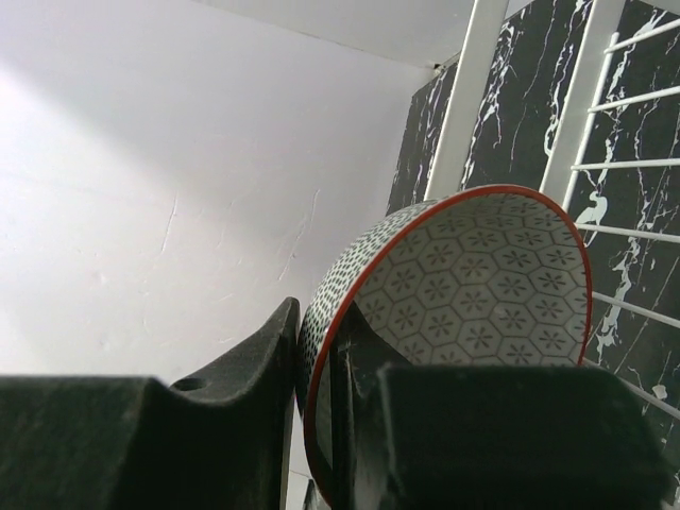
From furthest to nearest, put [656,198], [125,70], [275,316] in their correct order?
[125,70] → [656,198] → [275,316]

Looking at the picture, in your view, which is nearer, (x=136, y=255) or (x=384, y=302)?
(x=384, y=302)

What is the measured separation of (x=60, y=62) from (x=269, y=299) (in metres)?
0.453

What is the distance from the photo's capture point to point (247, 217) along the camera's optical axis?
65.8 cm

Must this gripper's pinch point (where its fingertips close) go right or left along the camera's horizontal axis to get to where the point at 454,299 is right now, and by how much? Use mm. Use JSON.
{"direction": "right", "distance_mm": 56}

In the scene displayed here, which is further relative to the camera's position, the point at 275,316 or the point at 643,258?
the point at 643,258

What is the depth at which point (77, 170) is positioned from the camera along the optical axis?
0.611 m

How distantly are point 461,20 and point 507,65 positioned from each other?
0.122 m

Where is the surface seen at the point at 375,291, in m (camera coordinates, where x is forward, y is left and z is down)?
(0.164, -0.014, 0.013)

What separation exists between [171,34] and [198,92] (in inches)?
3.33

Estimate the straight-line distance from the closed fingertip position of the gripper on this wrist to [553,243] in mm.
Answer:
91

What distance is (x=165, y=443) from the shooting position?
37mm

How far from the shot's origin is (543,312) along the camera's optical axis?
6.70 inches

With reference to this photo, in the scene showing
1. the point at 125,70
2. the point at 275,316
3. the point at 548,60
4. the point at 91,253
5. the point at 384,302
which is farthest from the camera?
the point at 91,253

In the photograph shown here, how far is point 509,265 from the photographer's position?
0.552 ft

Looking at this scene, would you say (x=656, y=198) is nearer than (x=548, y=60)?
Yes

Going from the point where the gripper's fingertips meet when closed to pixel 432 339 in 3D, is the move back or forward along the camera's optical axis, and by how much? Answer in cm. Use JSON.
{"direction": "forward", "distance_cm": 2.8}

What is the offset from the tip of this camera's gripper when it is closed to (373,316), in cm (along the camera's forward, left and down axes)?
(1.7, -2.1, 0.6)

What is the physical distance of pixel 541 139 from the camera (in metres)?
0.296

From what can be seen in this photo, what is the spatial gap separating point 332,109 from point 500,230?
1.750 ft

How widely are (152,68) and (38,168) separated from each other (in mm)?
222

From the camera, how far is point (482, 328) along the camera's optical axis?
0.177 metres

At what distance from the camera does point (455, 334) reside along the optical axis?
178 millimetres

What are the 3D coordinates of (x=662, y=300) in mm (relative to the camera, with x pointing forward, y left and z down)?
(183, -143, 18)

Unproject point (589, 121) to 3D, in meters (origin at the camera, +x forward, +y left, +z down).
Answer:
(0.188, -0.113, -0.062)

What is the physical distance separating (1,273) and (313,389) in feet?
2.382

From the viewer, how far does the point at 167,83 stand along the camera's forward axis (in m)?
0.601
